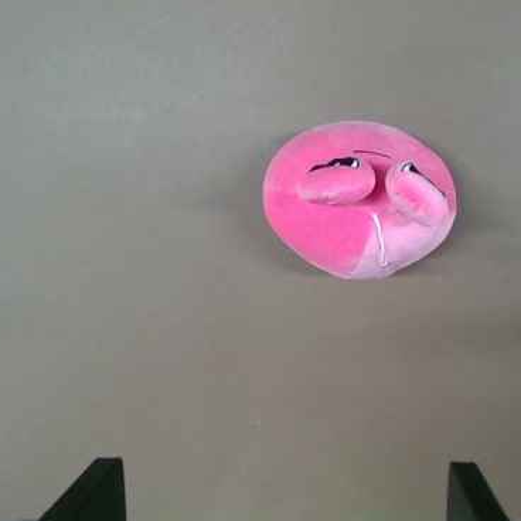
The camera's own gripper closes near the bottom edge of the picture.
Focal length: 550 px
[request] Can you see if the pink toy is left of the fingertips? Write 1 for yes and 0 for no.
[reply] 0
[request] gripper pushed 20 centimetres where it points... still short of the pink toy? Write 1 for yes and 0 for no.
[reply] 1
